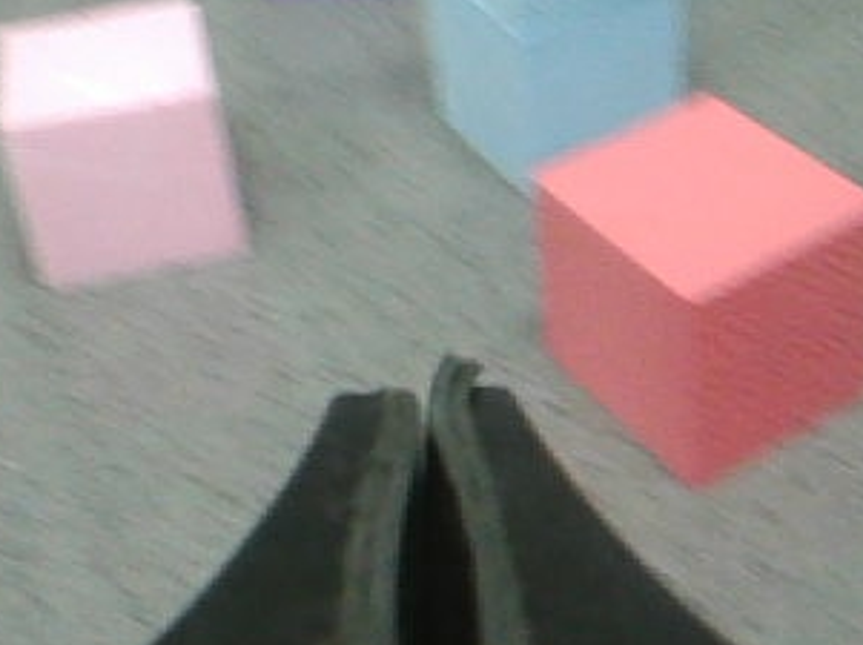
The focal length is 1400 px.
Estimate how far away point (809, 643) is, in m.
0.305
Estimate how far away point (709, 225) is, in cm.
33.1
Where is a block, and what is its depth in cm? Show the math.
Location: (712, 262)
Opposite edges: (641, 125), (793, 430)
Size in pixels = √((793 − 641)² + (430 − 125)²) = 341 px
Actual size ≈ 8.5 cm
Distance from the camera = focal length × actual size / size in pixels = 1400 × 8.5 / 341 = 34.9 cm
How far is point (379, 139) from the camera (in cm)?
48.4
